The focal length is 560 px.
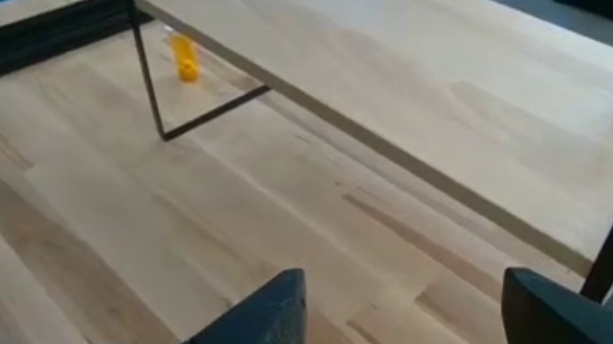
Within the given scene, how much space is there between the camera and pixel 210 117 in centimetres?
58.4

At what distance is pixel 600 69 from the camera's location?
355 mm

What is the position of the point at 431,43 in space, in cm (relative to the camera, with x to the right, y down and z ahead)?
(8.8, -8.9, 38.5)

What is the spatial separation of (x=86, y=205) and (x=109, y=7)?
360mm

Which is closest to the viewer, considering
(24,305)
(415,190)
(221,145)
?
(24,305)

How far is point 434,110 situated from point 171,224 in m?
0.250

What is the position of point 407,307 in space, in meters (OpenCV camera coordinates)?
(0.074, 0.099, 0.399)

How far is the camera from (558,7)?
8.801 feet

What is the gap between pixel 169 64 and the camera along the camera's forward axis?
668mm

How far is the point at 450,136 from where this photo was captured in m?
0.305

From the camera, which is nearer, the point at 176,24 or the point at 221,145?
the point at 176,24

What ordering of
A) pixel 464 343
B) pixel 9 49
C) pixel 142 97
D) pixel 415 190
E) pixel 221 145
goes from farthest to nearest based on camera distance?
pixel 9 49 → pixel 142 97 → pixel 221 145 → pixel 415 190 → pixel 464 343

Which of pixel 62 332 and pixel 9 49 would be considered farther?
pixel 9 49

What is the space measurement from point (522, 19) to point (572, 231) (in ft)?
0.720

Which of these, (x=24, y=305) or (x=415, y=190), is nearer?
(x=24, y=305)

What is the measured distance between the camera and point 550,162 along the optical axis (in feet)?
0.937

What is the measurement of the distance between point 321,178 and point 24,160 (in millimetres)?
274

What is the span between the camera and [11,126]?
583mm

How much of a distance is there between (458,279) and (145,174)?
0.957 feet

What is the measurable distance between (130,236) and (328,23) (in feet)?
0.756

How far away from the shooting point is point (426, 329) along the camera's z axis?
15.06 inches

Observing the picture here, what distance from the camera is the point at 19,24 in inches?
28.15

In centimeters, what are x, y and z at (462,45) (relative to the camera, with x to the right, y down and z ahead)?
(10.9, -8.8, 38.2)
